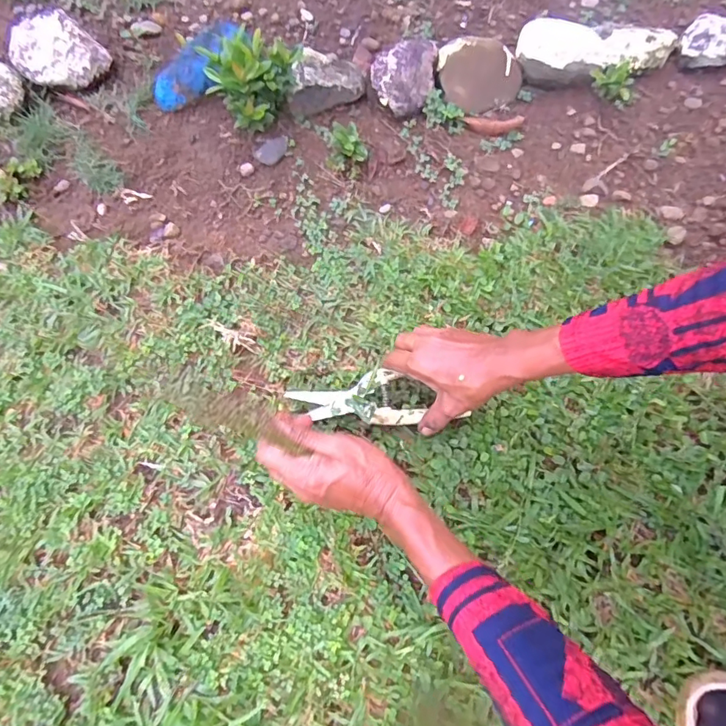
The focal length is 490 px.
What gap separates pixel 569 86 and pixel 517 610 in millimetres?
717

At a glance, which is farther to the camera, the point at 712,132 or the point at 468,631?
the point at 712,132

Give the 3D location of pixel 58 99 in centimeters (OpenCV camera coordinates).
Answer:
(-44.5, -38.5, 71.4)

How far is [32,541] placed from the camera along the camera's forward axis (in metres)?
0.47

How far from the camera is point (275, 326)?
22.12 inches

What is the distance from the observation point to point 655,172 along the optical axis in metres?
0.68

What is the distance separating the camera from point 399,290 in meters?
0.59

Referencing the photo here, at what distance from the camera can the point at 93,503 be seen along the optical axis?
483 millimetres

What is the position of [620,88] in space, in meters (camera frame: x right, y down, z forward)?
(0.355, -0.380, 0.674)

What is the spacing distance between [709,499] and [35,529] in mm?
669

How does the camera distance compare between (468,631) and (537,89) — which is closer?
(468,631)

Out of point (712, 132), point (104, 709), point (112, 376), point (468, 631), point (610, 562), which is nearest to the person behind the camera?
point (468, 631)

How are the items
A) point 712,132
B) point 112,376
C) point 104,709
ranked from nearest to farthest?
1. point 104,709
2. point 112,376
3. point 712,132

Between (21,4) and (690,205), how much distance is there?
1104mm

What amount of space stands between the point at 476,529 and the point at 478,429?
0.328ft

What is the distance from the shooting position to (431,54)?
0.70 m

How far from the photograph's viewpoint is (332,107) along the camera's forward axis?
71.5 cm

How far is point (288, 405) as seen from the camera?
52.6 centimetres

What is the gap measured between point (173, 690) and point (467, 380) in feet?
1.21

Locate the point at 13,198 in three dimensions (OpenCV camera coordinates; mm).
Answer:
(-451, -212, 631)

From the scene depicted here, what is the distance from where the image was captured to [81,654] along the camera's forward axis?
0.44 metres

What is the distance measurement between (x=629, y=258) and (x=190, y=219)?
0.56 metres
